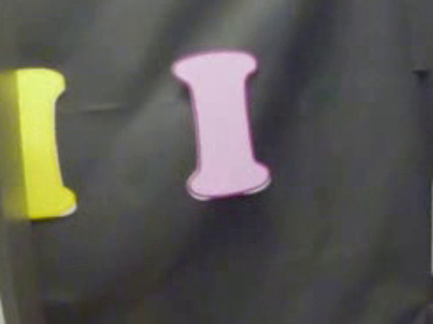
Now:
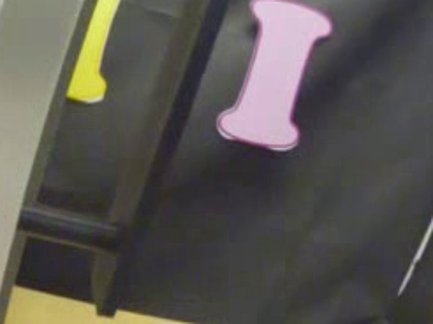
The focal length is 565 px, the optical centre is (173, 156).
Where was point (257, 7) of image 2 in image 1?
[179, 70]
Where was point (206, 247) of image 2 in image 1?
[234, 298]
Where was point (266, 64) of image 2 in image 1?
[209, 117]
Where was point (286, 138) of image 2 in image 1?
[258, 177]
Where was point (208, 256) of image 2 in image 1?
[240, 305]
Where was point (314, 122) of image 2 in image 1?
[279, 152]
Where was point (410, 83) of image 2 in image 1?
[354, 79]
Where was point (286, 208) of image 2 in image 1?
[288, 241]
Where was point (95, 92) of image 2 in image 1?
[65, 205]
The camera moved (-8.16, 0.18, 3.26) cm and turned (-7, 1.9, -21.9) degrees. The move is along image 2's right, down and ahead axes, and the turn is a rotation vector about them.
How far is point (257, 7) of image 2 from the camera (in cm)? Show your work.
In image 1: (179, 70)
Lens distortion: too large to triangulate
Estimated depth: about 102.3 cm
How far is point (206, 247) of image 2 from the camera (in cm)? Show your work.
In image 1: (234, 298)
Lens distortion: too large to triangulate
Estimated depth: about 110.1 cm
